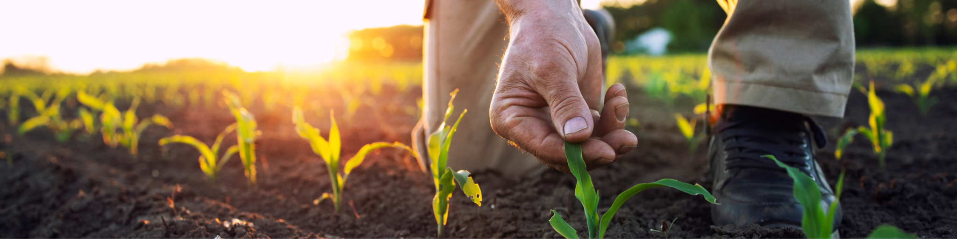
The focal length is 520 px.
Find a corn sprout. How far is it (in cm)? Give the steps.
Position in the image: (244, 135)
Opposite edges: (234, 94), (254, 184)
Size in pixels = √((254 - 234)² + (184 - 94)²) = 92 px
Physical size ≈ 13.0 cm
Distance = focal length · physical size / size in pixels = 520 · 13.0 / 92 = 73.5 cm
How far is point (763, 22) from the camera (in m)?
0.644
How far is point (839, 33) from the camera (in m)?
0.611
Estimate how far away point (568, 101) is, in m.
0.438
